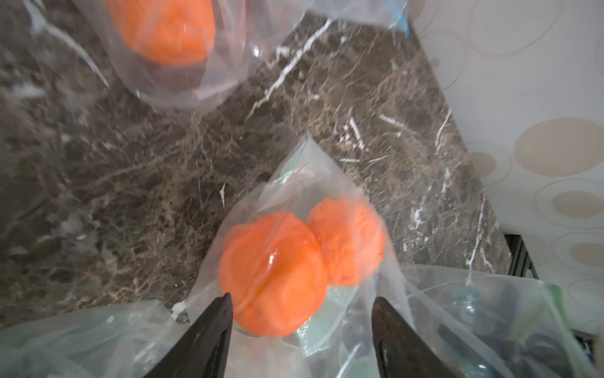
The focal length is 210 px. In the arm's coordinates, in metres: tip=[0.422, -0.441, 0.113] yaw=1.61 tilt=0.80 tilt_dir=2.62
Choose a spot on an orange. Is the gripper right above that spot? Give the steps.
Orange: at (271, 273)
Where the gripper would land: (273, 290)
Error right in the image ≈ -0.001 m
Error up in the image ≈ 0.008 m
Image right, in the arm's axes = (cos(yaw), sin(yaw)) = (cos(1.61), sin(1.61)) = (-0.039, 0.999)
Image up, in the arm's axes = (-sin(yaw), cos(yaw)) = (-0.999, -0.039)
Move = error right × image right + error up × image up = -0.001 × (-0.039, 0.999) + 0.008 × (-0.999, -0.039) = (-0.008, -0.001) m
Target = tip + move = (0.422, -0.441) + (-0.008, -0.001) = (0.414, -0.442) m
Length of the move = √((-0.008)² + (-0.001)²) = 0.008 m
Lined up (within 0.02 m)? 0.008 < 0.02, so yes
